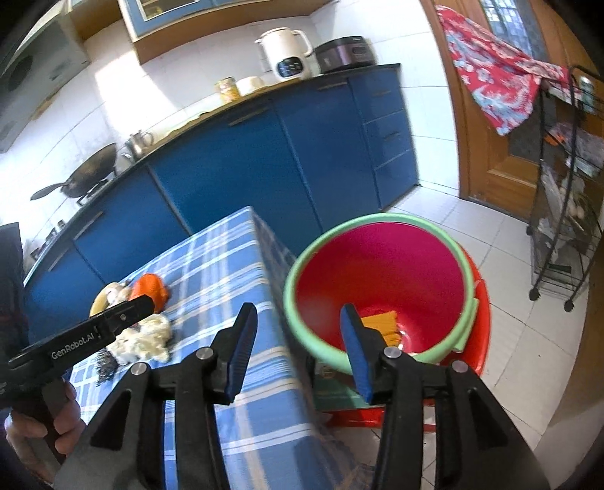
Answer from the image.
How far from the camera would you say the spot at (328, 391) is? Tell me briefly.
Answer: Estimated at 15.5 inches.
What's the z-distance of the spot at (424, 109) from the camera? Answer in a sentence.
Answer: The camera is 36.7 inches from the spot at (424, 109).
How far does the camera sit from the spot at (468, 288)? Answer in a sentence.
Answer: It's roughly 8.7 inches from the lens.
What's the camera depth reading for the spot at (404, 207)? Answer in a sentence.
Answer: The depth is 47.5 inches.
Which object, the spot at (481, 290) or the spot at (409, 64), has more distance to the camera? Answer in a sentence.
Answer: It would be the spot at (409, 64).
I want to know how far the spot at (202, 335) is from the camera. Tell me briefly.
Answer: Somewhere near 10.4 inches.
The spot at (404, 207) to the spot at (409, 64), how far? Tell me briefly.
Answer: Straight line: 32.3 inches.
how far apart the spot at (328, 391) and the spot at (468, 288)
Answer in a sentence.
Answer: My estimate is 12.8 inches.
